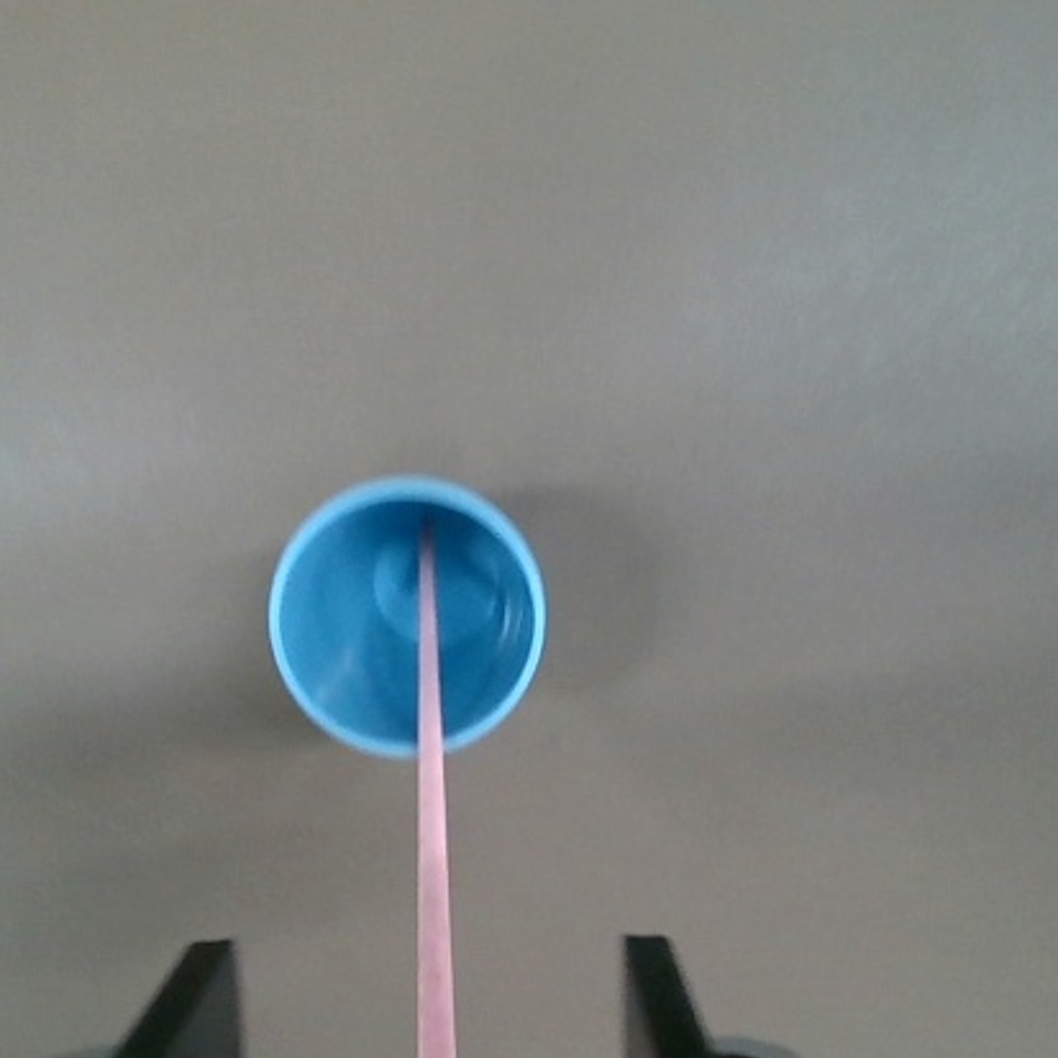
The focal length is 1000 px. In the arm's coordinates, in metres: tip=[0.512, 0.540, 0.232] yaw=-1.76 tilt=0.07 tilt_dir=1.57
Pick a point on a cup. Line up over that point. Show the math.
Cup: at (339, 628)
Going straight down, the gripper lands at: (501, 695)
Error right in the image ≈ -0.052 m
Error up in the image ≈ 0.034 m
Image right, in the arm's axes = (cos(yaw), sin(yaw)) = (cos(-1.76), sin(-1.76)) = (-0.188, -0.982)
Image up, in the arm's axes = (-sin(yaw), cos(yaw)) = (0.982, -0.188)
Move = error right × image right + error up × image up = -0.052 × (-0.188, -0.982) + 0.034 × (0.982, -0.188) = (0.043, 0.045) m
Target = tip + move = (0.512, 0.540) + (0.043, 0.045) = (0.555, 0.585) m
Length of the move = √(0.043² + 0.045²) = 0.062 m
Lined up before moving (within 0.02 m)? 0.062 ≥ 0.02, so no
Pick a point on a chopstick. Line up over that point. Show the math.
Chopstick: at (434, 869)
Going straight down, the gripper lands at: (501, 695)
Error right in the image ≈ -0.006 m
Error up in the image ≈ -0.004 m
Image right, in the arm's axes = (cos(yaw), sin(yaw)) = (cos(-1.76), sin(-1.76)) = (-0.188, -0.982)
Image up, in the arm's axes = (-sin(yaw), cos(yaw)) = (0.982, -0.188)
Move = error right × image right + error up × image up = -0.006 × (-0.188, -0.982) + (-0.004) × (0.982, -0.188) = (-0.003, 0.007) m
Target = tip + move = (0.512, 0.540) + (-0.003, 0.007) = (0.509, 0.547) m
Length of the move = √((-0.003)² + 0.007²) = 0.008 m
Lined up before moving (within 0.02 m)? 0.008 < 0.02, so yes
